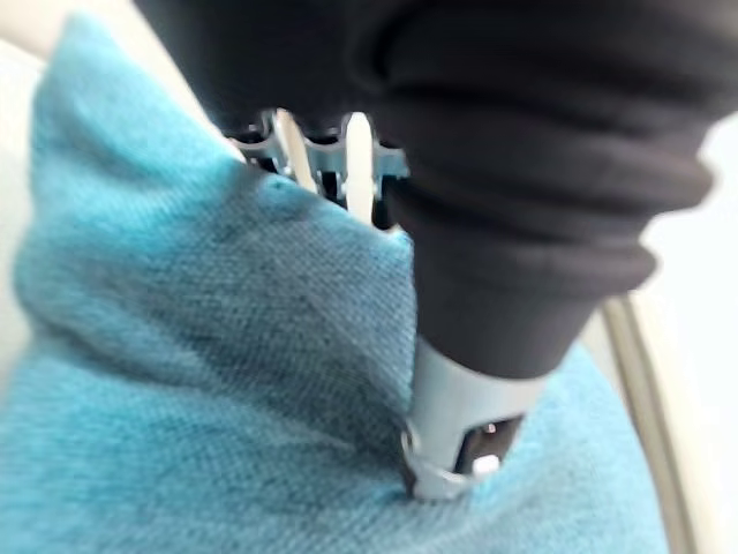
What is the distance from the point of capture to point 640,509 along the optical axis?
0.410 ft

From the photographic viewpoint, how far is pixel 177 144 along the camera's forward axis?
0.148 meters

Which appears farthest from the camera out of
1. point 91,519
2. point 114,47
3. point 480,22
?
point 114,47

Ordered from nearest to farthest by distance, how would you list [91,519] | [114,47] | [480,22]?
[480,22]
[91,519]
[114,47]

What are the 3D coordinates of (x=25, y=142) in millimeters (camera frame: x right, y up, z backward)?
(-150, 62, -147)

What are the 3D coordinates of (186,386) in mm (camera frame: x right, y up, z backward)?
(-67, -34, -122)

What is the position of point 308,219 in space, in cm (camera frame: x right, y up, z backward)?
(-2.6, 2.5, -12.9)

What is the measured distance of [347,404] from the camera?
118mm

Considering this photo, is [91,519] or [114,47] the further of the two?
[114,47]

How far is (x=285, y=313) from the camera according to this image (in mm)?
123

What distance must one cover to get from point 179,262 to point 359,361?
0.077 metres

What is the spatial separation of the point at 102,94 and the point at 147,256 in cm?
8.6

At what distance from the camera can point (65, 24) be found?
16.7cm

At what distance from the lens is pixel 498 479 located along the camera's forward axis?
0.108 metres

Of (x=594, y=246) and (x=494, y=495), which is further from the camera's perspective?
(x=494, y=495)

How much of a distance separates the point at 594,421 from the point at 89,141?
23.7 centimetres

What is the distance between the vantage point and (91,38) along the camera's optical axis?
0.530 ft

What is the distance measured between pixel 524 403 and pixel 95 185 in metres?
0.176

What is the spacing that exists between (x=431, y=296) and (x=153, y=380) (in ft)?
0.372

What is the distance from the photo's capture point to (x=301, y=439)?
0.115 m

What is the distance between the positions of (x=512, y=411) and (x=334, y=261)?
0.075 m

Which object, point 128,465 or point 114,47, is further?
point 114,47

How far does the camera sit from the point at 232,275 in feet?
0.418
